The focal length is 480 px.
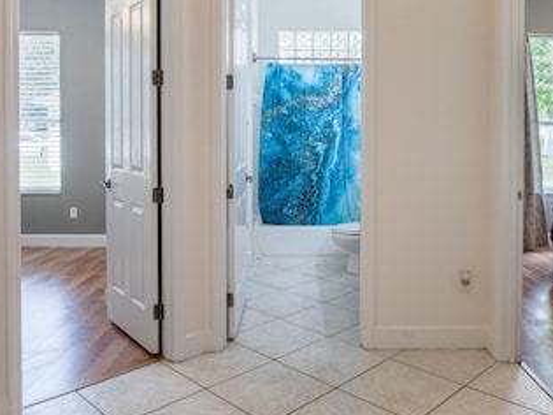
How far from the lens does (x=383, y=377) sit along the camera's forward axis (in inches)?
98.3

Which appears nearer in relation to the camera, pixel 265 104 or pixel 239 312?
pixel 239 312

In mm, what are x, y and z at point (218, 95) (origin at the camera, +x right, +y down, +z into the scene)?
(-314, -630, 2672)

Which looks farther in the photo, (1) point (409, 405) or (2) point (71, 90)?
(2) point (71, 90)

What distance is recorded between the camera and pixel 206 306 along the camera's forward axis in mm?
2821

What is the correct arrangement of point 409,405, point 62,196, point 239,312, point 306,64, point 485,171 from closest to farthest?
point 409,405 < point 485,171 < point 239,312 < point 306,64 < point 62,196

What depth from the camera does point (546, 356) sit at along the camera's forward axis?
268 centimetres

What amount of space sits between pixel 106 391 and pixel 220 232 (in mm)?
915

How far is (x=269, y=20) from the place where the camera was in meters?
4.74

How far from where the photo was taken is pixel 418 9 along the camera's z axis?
2539 millimetres

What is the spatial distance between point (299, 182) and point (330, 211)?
1.39 feet

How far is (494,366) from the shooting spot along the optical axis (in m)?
2.57

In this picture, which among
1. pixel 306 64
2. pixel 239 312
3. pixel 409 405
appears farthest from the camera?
pixel 306 64

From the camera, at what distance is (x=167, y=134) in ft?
8.57

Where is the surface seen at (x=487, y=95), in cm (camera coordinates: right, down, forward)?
(119, -63, 258)

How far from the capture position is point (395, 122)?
2642mm

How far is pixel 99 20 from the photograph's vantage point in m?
5.24

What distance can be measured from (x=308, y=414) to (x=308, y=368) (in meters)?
0.41

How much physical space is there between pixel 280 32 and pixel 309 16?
347 millimetres

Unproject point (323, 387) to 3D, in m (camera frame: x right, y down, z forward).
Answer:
(0.24, 0.84, 2.42)

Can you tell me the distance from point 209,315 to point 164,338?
0.86ft

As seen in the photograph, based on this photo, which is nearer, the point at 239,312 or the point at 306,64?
the point at 239,312
